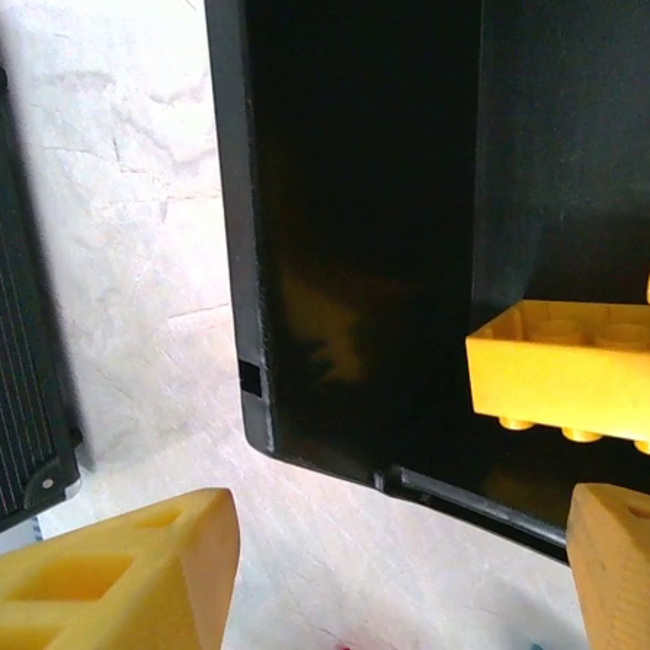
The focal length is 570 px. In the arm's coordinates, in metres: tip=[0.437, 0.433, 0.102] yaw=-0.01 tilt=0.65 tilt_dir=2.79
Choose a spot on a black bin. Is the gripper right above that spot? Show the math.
Black bin: pixel (356, 214)
Spot straight below the gripper: (520, 413)
Error right in the image ≈ -0.031 m
Error up in the image ≈ 0.045 m
Image right, in the arm's axes = (cos(yaw), sin(yaw)) = (cos(-0.01), sin(-0.01)) = (1.000, -0.010)
Image up, in the arm's axes = (-sin(yaw), cos(yaw)) = (0.010, 1.000)
Move = error right × image right + error up × image up = -0.031 × (1.000, -0.010) + 0.045 × (0.010, 1.000) = (-0.031, 0.045) m
New position = tip + move = (0.437, 0.433) + (-0.031, 0.045) = (0.406, 0.478) m
Length of the move = √((-0.031)² + 0.045²) = 0.055 m
Lined up (within 0.02 m)? 0.055 ≥ 0.02, so no
